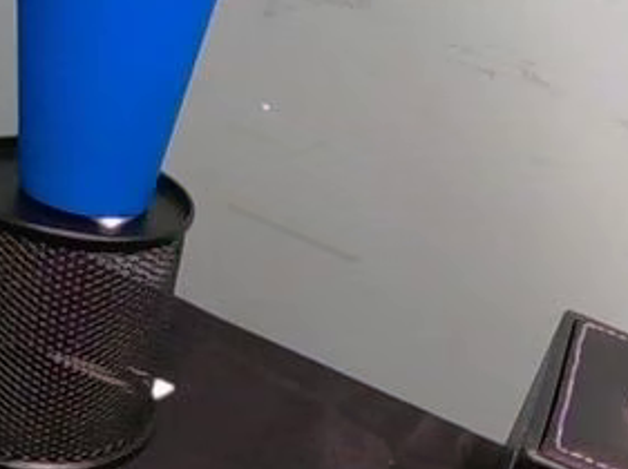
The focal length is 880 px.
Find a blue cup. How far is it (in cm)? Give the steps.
Position in the image: (115, 10)
Endpoints: (18, 52), (183, 101)
Size in the image = √((183 − 18)² + (101 − 52)²) = 172 px
True size ≈ 5.1 cm
Depth = focal length × true size / size in the image = 880 × 5.1 / 172 = 26.1 cm
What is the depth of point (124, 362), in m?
0.311
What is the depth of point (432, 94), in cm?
64.5
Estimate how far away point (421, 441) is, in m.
0.414
